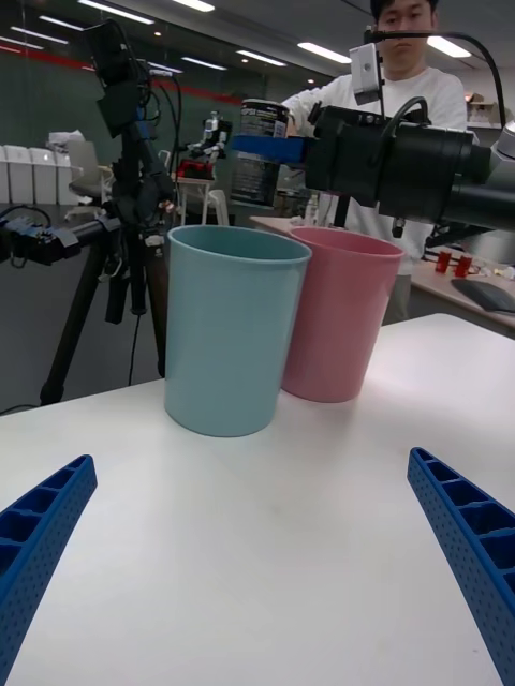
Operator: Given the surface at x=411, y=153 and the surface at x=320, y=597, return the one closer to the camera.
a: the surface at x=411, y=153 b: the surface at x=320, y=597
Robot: b
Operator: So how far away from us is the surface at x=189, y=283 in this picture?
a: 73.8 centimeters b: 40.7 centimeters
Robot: b
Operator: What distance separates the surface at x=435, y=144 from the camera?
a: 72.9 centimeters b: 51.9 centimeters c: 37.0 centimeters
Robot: c
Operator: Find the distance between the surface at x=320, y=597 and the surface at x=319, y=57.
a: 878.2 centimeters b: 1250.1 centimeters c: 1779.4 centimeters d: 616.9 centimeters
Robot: d
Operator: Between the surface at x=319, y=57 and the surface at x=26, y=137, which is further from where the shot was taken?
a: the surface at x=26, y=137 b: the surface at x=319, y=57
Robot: b
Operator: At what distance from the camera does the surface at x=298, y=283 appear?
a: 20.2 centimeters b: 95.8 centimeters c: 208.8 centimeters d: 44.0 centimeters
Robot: d
